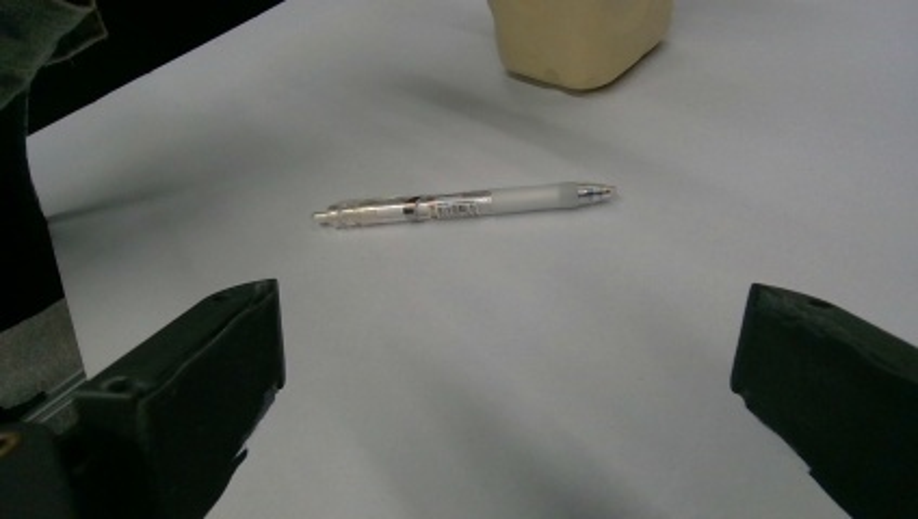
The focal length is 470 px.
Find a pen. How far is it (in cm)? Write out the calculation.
Location: (466, 202)
Edge pixels: (314, 217), (614, 192)
Size in pixels = √((614 − 314)² + (217 − 192)²) = 301 px
Real size ≈ 14.6 cm
Distance = focal length × real size / size in pixels = 470 × 14.6 / 301 = 22.8 cm
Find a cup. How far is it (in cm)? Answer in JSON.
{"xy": [579, 37], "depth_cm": 23.3}
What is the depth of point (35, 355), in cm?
128.7
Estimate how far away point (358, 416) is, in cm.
17.1
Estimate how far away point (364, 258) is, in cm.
22.3
